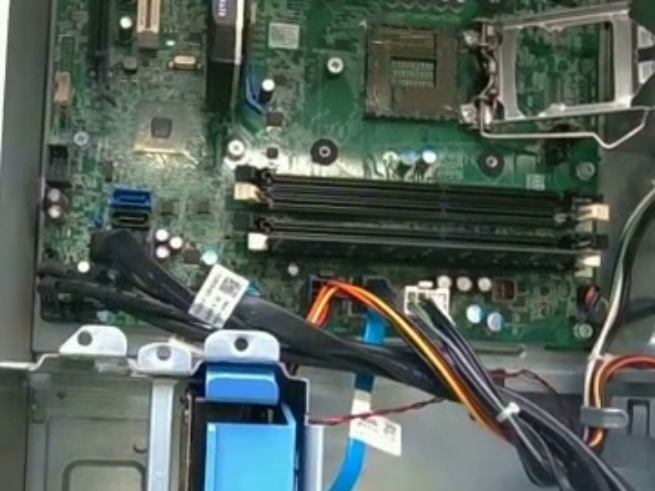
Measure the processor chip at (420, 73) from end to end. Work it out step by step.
Real size ≈ 4.1 cm
Edges: (367, 73), (458, 73)
Size in pixels = 458 - 367 = 91 px
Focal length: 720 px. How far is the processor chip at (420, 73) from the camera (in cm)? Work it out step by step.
Distance = focal length * real size / size in pixels = 720 * 4.1 / 91 = 32.4 cm
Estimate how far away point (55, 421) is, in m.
0.317
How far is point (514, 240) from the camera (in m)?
0.309
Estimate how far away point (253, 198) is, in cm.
29.4
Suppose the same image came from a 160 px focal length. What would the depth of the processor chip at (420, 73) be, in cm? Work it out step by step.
Distance = focal length * real size / size in pixels = 160 * 4.1 / 91 = 7.2 cm
